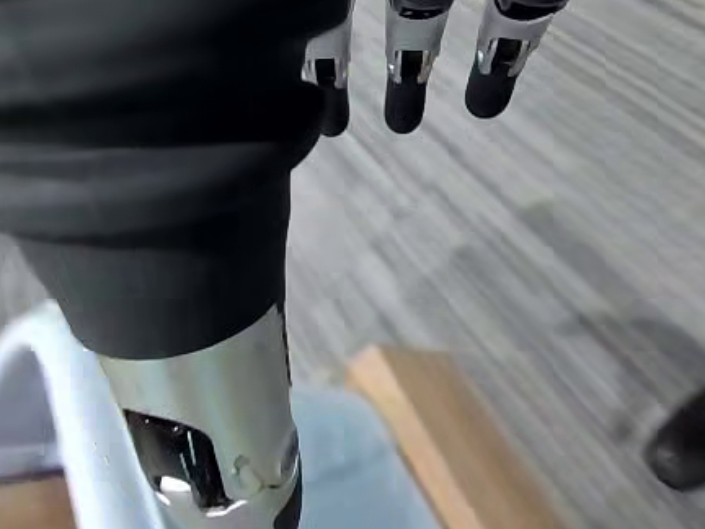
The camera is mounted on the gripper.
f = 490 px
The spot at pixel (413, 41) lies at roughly 159 mm from the camera.
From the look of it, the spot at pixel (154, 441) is 75 mm from the camera.
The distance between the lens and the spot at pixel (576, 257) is 579 mm.
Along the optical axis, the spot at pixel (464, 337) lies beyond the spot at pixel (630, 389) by 90 mm.
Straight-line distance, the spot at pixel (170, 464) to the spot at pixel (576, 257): 577 mm.
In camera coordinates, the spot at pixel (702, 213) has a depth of 529 mm.
